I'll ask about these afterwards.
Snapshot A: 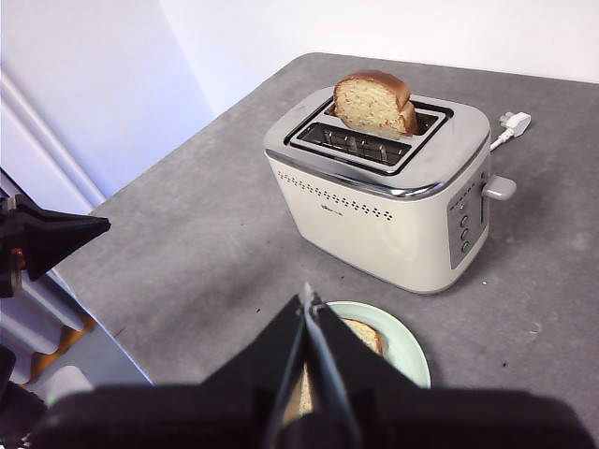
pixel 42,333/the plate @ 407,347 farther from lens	Pixel 42,333
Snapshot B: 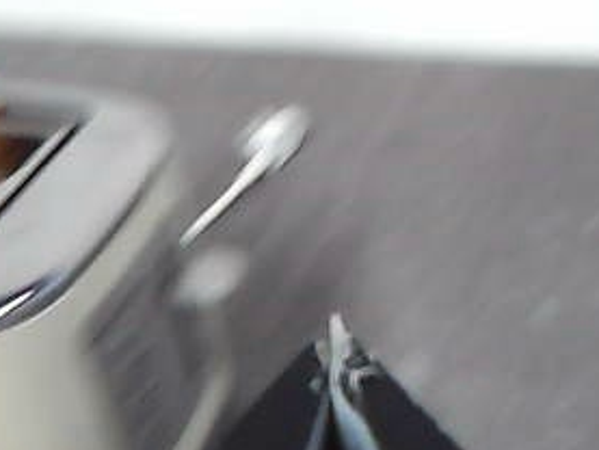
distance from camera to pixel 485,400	52.7 cm
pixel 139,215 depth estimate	41.3 cm
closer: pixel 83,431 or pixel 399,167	Pixel 83,431
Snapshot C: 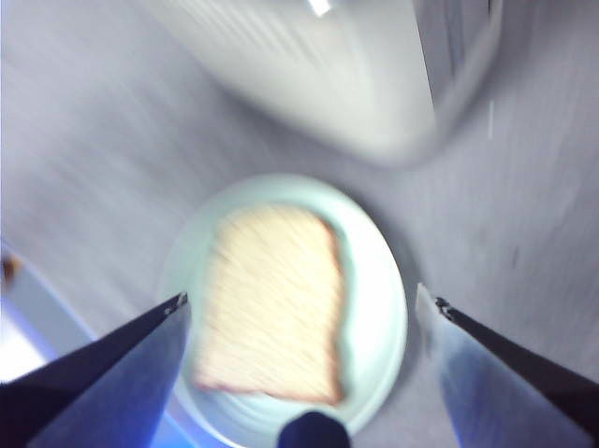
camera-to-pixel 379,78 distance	23.6 cm
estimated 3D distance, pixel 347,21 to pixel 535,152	18.8 cm
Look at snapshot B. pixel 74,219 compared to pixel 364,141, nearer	Pixel 74,219
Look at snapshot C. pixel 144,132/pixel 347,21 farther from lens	Pixel 144,132
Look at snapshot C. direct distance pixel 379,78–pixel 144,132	30.5 cm
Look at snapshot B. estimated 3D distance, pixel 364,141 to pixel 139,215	34.8 cm
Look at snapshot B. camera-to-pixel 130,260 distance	40.9 cm
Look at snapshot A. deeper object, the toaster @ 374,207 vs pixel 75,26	Pixel 75,26
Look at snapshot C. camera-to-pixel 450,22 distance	23.5 cm
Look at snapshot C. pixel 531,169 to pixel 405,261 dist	10.9 cm
